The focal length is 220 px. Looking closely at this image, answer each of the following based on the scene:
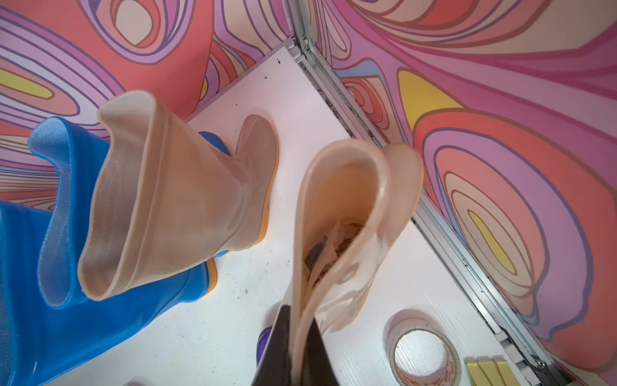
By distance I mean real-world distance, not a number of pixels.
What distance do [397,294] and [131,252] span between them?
14.18 inches

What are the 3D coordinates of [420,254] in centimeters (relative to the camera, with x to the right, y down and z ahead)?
(20.0, 9.4, 35.2)

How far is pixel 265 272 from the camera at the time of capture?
1.334ft

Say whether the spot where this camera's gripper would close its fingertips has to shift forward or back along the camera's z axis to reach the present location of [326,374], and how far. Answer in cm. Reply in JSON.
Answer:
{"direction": "back", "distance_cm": 3.6}

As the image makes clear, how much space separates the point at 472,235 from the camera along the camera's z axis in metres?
0.331

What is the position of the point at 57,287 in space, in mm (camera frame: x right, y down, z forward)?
(-184, 68, 165)

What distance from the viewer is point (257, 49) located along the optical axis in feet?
1.619

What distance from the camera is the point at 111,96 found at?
0.419 metres

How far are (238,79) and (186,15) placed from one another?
0.150 metres

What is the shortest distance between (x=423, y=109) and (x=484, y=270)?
28.4 cm

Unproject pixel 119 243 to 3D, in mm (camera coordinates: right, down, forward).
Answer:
(-154, 40, 187)

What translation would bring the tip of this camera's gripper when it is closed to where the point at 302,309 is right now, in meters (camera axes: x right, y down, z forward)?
(0.001, -0.009, -0.013)

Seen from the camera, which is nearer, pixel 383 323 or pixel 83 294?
pixel 83 294

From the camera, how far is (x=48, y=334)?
0.177 meters

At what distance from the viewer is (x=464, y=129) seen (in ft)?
0.718

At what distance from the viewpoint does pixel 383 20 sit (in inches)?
9.51

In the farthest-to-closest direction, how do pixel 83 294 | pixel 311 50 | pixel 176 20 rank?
pixel 311 50
pixel 176 20
pixel 83 294

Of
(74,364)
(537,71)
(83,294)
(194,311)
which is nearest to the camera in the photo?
(537,71)

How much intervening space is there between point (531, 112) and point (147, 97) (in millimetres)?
287

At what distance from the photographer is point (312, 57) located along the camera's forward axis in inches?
19.78

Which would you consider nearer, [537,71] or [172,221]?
[537,71]

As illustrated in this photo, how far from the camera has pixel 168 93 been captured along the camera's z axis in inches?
18.49

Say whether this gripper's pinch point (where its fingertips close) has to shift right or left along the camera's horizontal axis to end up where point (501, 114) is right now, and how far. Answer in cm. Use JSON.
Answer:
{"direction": "right", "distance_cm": 16.2}

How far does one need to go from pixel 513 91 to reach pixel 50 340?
401 millimetres

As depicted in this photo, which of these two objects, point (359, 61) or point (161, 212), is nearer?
point (161, 212)

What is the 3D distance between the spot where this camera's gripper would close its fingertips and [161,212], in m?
0.144

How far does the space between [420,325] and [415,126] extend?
0.269 meters
